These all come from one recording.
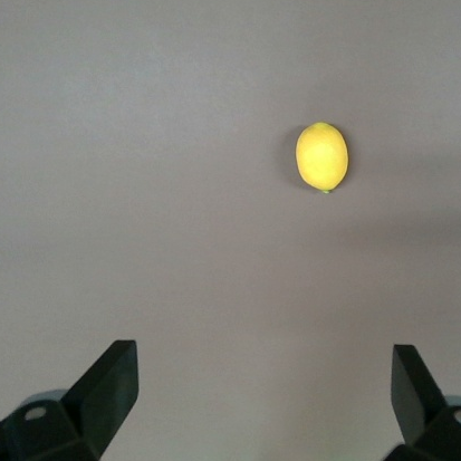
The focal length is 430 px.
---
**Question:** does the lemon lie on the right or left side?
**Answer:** right

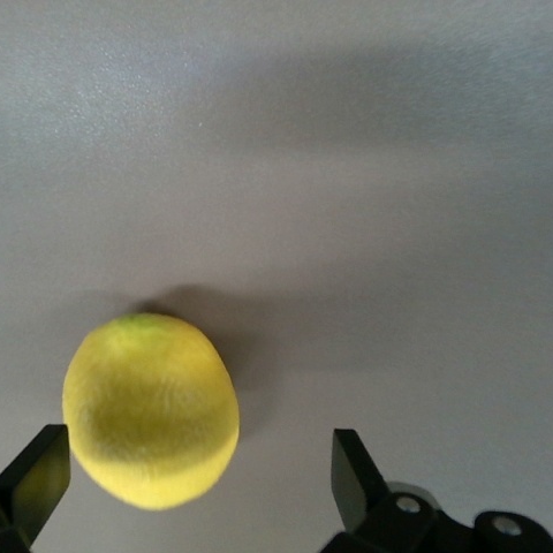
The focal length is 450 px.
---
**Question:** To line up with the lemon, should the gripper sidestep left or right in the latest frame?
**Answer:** left

